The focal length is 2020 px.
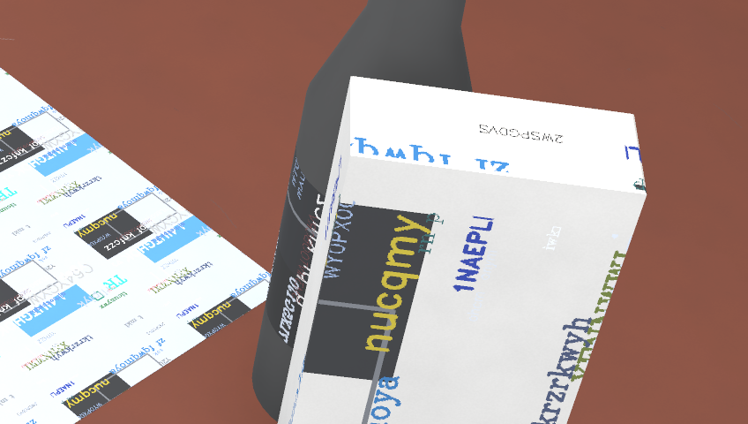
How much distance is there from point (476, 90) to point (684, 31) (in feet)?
0.42

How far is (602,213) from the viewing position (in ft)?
2.07

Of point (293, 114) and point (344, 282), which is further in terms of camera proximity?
point (293, 114)

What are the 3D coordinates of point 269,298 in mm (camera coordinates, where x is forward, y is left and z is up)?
(745, 39, -32)

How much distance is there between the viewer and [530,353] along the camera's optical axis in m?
0.67

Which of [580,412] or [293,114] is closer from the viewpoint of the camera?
[580,412]

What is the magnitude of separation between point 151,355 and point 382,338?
0.14m

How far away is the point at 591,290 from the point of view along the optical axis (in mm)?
653

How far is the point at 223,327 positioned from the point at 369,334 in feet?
0.47

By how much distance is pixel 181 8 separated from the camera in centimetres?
94.7

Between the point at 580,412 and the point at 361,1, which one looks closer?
the point at 580,412

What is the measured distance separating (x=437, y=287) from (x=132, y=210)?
22.2 centimetres

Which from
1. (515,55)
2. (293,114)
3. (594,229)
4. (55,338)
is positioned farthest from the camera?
(515,55)

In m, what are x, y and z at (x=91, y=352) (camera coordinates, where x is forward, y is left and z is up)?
(0.774, 0.108, -0.054)

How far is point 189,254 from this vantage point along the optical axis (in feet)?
2.70

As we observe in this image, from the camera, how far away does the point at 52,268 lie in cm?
80.4

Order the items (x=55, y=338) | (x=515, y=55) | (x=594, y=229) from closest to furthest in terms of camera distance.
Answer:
(x=594, y=229), (x=55, y=338), (x=515, y=55)

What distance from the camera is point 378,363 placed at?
675 mm

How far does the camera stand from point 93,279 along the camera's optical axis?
803 mm

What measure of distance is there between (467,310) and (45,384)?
0.18 meters

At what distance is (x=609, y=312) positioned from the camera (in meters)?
0.84

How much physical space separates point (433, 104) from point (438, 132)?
0.01 metres

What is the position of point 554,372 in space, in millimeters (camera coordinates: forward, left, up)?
(678, -61, -54)
